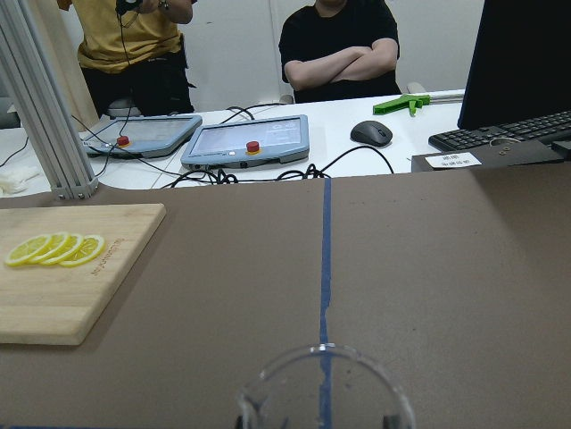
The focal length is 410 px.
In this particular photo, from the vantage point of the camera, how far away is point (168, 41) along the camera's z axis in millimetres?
1625

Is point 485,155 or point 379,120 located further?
point 379,120

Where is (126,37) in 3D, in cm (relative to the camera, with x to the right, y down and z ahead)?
(-60.5, -66.3, 155.5)

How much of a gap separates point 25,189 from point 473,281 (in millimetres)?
986

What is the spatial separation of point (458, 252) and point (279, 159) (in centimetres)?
52.4

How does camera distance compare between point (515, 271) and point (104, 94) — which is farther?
point (104, 94)

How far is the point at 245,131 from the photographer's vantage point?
3.416ft

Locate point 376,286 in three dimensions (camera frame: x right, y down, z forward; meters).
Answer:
(0.092, 0.076, 0.426)

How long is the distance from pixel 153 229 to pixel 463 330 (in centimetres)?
39.0

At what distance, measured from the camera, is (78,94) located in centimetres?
126.3

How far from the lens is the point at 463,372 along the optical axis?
1.091ft

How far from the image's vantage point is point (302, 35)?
1630 mm

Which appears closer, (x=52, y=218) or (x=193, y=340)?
(x=193, y=340)

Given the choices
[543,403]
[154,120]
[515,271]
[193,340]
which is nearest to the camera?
[543,403]

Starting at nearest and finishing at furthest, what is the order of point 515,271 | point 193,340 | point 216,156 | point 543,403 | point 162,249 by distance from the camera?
1. point 543,403
2. point 193,340
3. point 515,271
4. point 162,249
5. point 216,156

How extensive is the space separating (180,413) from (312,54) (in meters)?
1.530

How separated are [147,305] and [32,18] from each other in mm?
406

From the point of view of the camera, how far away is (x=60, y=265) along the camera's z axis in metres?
0.486

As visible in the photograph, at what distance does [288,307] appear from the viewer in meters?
0.414

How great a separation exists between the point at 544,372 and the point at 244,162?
27.39 inches

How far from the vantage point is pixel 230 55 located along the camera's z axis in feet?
7.786

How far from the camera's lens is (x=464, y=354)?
347 mm

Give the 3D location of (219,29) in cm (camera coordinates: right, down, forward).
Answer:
(-37.2, -102.1, 230.2)
